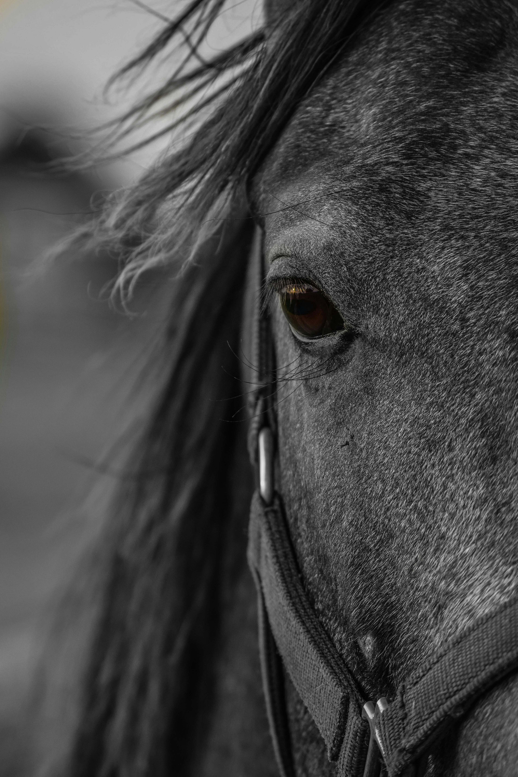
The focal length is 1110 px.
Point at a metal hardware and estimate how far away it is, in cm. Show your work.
Location: (265, 465)
Edge pixels: (265, 427), (266, 503)
Apparent size = √((266 - 265)² + (503 - 427)²) = 76 px
Real size ≈ 4.8 cm
Distance from the camera = focal length · real size / apparent size = 1110 · 4.8 / 76 = 70.1 cm
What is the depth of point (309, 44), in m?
0.665
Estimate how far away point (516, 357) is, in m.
0.529
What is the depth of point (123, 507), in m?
0.868
